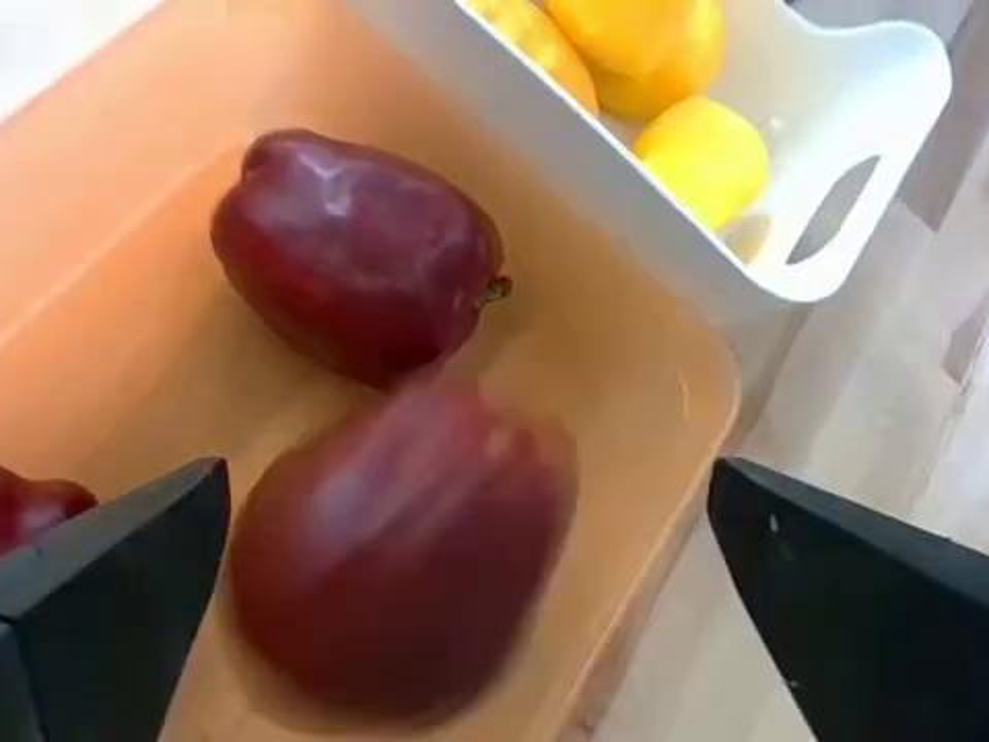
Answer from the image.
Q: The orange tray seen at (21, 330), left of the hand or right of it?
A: Left.
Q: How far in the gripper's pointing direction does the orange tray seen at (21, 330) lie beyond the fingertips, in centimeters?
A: Around 9.8 cm.
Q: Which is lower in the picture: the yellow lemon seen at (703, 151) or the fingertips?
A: The fingertips.
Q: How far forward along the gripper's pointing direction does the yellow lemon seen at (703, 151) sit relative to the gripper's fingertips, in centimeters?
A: Around 14.5 cm.
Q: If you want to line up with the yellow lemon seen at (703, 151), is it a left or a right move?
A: Right.
